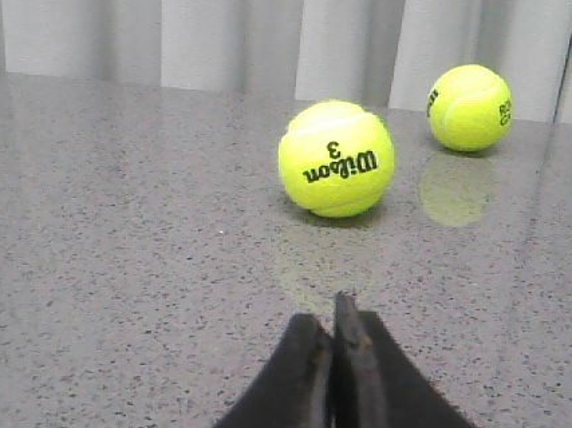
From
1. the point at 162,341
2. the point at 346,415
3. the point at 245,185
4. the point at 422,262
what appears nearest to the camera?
the point at 346,415

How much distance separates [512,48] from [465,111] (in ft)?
0.555

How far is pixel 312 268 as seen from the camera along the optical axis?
35.1 cm

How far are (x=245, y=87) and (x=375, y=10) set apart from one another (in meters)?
0.160

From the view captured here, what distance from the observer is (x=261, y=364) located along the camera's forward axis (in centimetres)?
27.0

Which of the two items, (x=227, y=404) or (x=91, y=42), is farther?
(x=91, y=42)

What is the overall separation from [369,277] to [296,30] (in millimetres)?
381

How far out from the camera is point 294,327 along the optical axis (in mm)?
115

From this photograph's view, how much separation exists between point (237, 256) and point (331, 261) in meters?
0.051

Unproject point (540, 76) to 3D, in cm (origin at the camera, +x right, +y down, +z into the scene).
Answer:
(25.0, -13.5, 63.2)

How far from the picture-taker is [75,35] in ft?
2.302

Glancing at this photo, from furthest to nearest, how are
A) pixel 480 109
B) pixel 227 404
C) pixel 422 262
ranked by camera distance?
pixel 480 109 > pixel 422 262 > pixel 227 404

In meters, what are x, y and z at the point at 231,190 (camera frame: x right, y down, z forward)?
(-0.037, -0.016, 0.451)

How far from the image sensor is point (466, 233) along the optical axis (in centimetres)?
39.7

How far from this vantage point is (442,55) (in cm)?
63.7

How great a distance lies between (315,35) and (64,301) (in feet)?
1.354

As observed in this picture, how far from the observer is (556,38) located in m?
0.615

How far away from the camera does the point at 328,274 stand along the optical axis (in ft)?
1.132

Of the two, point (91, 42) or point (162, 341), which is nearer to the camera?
point (162, 341)

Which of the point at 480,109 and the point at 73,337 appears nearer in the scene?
the point at 73,337

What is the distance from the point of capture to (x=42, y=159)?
1.647 feet

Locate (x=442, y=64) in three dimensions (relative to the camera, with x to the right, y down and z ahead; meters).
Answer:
(0.155, -0.148, 0.641)

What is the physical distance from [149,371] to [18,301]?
0.087 m
